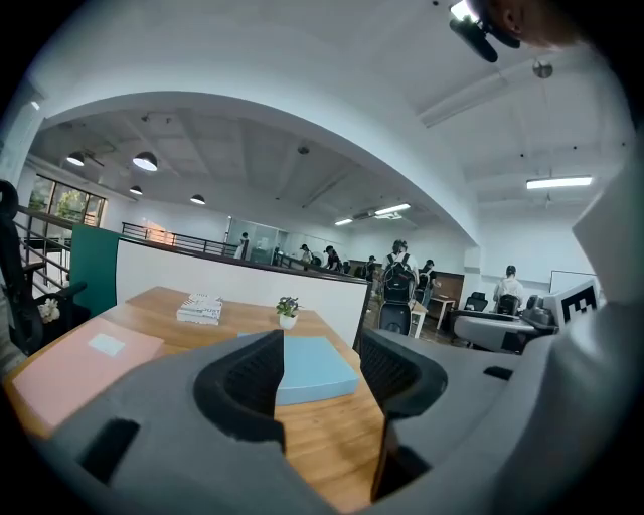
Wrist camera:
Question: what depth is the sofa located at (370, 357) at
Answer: I'd need a view that shows the sofa, and this one doesn't.

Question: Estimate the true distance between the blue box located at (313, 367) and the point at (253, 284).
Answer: 63.0 centimeters

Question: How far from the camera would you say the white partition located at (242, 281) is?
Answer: 81.2 centimeters

